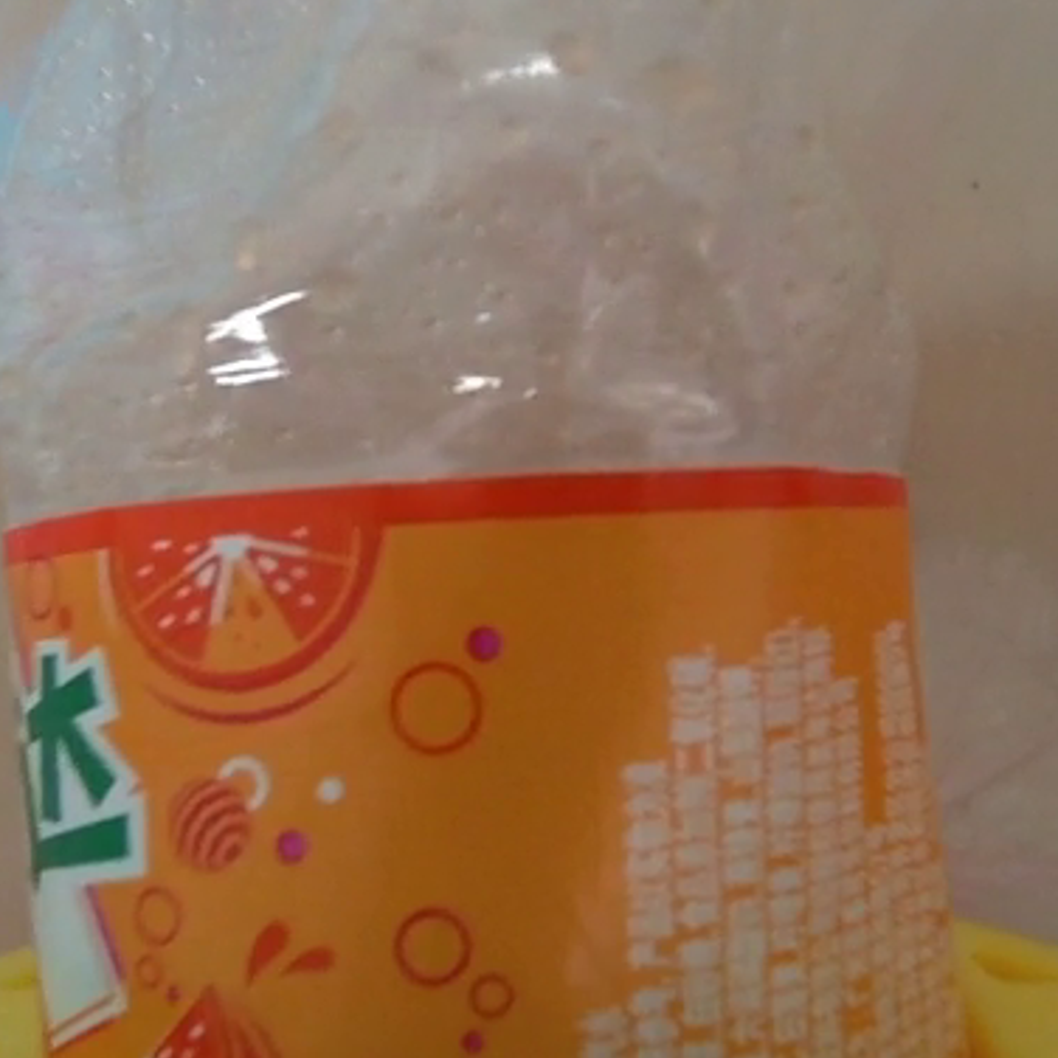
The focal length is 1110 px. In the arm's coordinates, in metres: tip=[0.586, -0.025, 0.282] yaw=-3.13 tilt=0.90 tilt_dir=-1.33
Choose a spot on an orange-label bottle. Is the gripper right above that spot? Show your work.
Orange-label bottle: at (474, 808)
Where the gripper would land: (530, 972)
Gap right in the image ~ 0.009 m, ignoring height (the point only appears left of the landing spot because of the viewpoint)
Gap up in the image ~ 0.006 m
Image right, in the arm's axes = (cos(yaw), sin(yaw)) = (cos(-3.13), sin(-3.13)) = (-1.000, -0.012)
Image up, in the arm's axes = (-sin(yaw), cos(yaw)) = (0.012, -1.000)
Move = gap right * image right + gap up * image up = 0.009 * (-1.000, -0.012) + 0.006 * (0.012, -1.000) = (-0.009, -0.006) m
Target = tip + move = (0.586, -0.025) + (-0.009, -0.006) = (0.577, -0.031) m
Length of the move = sqrt((-0.009)**2 + (-0.006)**2) = 0.011 m
Lined up (within 0.02 m)? 0.011 < 0.02, so yes
